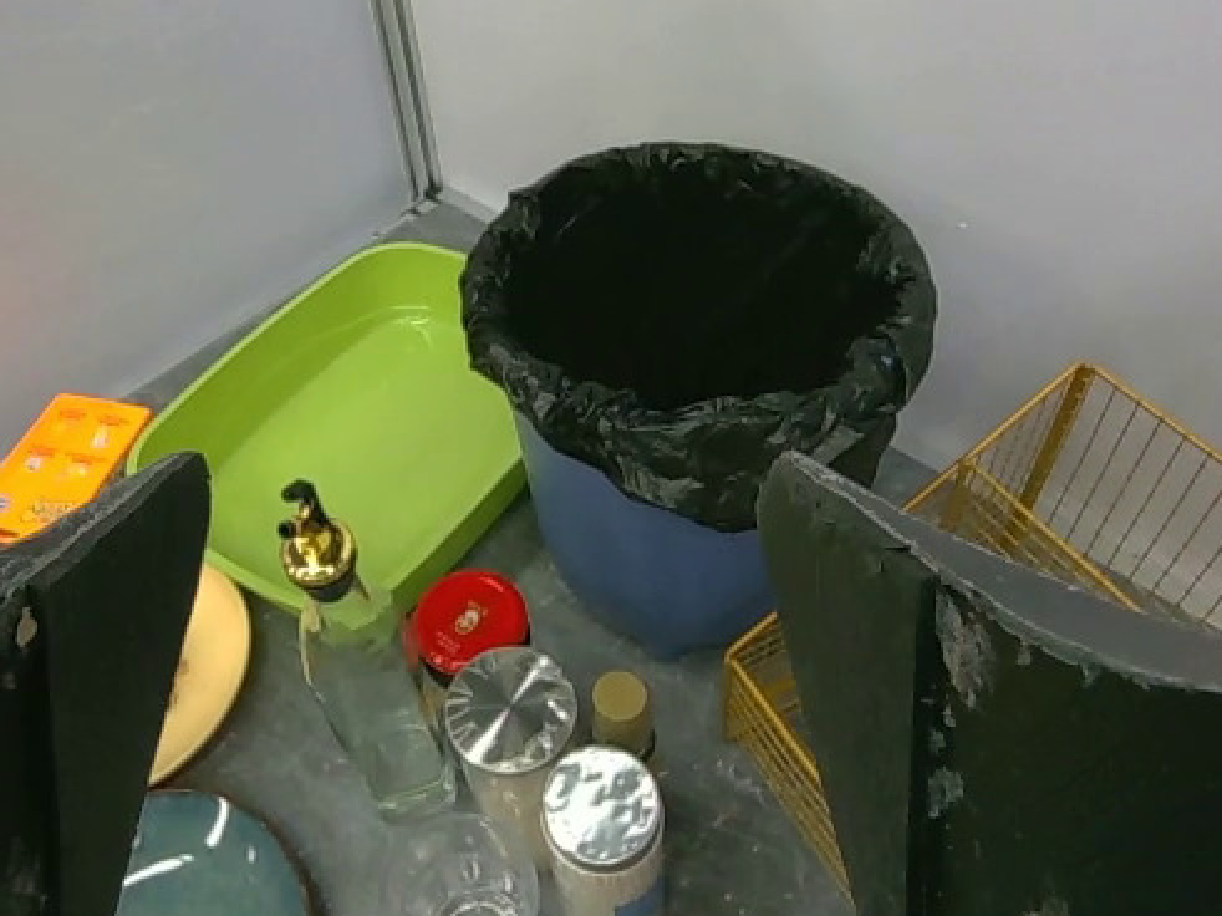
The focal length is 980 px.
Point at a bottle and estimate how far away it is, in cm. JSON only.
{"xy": [352, 640], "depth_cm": 48.4}
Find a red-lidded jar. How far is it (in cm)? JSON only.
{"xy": [474, 613], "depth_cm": 56.3}
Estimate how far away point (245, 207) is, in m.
1.012
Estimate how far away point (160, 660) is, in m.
0.129
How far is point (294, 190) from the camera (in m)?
1.046
